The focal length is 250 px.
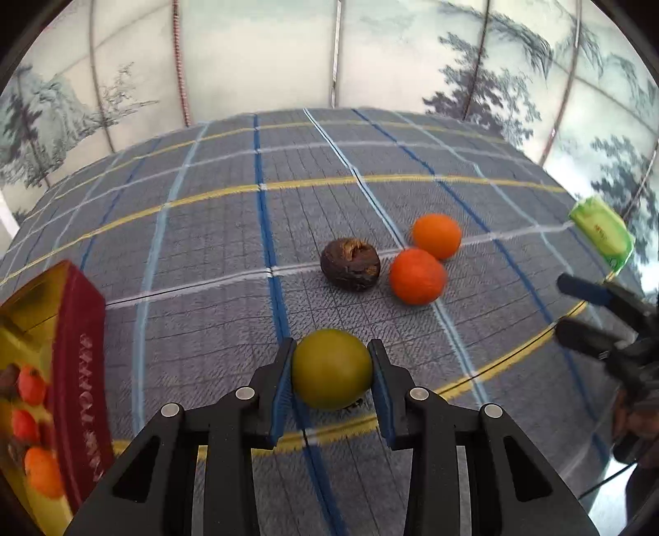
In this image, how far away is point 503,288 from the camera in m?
0.173

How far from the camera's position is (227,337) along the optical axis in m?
0.139

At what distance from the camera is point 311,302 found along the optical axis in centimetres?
15.8

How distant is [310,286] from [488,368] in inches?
5.12

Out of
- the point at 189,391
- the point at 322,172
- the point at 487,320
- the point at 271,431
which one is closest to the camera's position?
the point at 271,431

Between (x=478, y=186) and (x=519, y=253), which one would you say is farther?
(x=478, y=186)

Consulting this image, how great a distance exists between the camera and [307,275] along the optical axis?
6.73 inches

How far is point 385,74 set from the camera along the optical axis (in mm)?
613

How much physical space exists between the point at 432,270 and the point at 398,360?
57 mm

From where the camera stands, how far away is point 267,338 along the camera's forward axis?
140mm

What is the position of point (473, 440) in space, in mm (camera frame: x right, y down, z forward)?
(48, 54, 62)

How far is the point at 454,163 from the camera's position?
31.5 cm

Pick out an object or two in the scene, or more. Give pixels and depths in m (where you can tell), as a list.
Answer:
- red box (80,371)
- plaid-covered desk (206,248): 0.183 m
- dark brown fruit (349,264): 0.149 m

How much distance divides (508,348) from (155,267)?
27.2 cm

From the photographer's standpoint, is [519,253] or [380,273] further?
[519,253]

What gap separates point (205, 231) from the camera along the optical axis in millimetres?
194

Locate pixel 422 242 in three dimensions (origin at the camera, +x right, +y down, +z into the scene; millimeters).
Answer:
(67, -27, 175)

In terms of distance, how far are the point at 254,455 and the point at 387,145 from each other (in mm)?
381
